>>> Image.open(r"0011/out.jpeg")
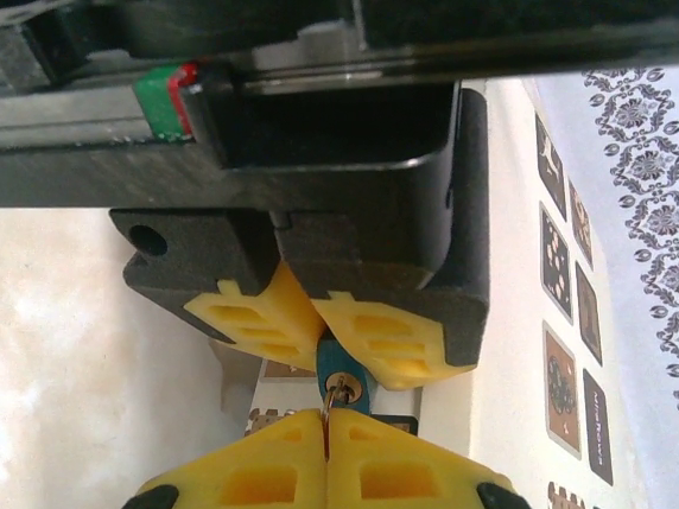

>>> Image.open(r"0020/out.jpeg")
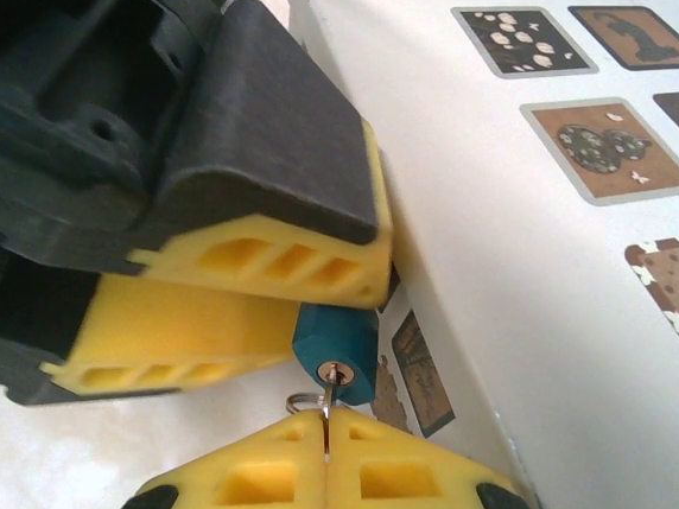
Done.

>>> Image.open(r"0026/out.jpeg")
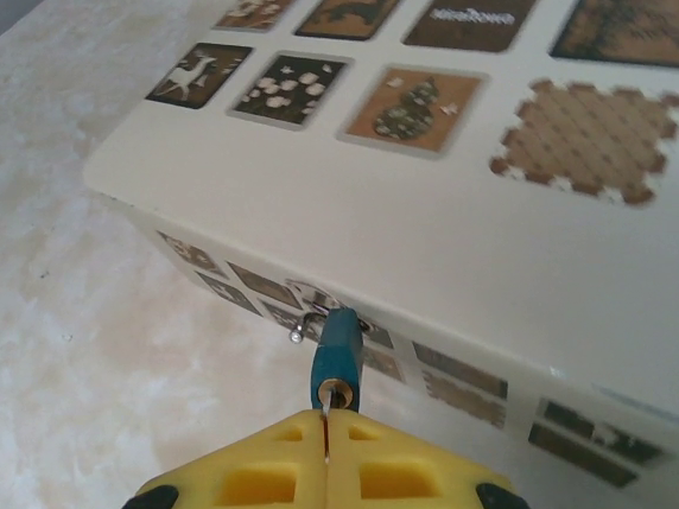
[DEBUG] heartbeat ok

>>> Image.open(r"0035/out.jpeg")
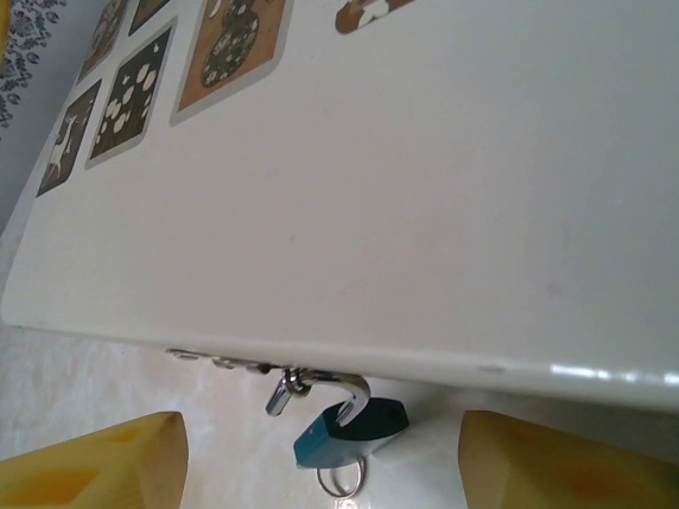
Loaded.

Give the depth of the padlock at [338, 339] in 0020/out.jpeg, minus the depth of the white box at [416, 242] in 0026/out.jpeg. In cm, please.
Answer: -2.3cm
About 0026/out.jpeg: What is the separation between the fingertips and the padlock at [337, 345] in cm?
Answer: about 2.0cm
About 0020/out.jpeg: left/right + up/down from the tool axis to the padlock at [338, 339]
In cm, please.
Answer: 0.3cm right, 1.3cm up
